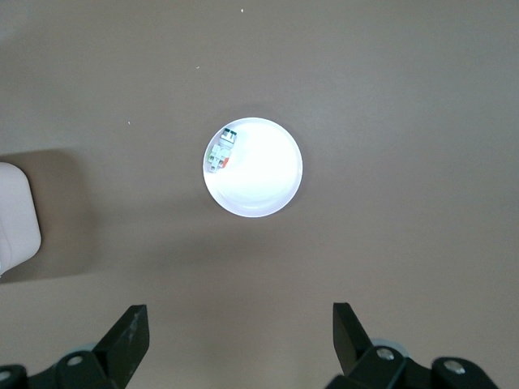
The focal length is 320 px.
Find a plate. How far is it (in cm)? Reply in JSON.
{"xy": [258, 181], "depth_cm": 59.7}
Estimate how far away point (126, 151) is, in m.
0.603
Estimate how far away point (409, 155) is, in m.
0.580
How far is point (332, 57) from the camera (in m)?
0.563
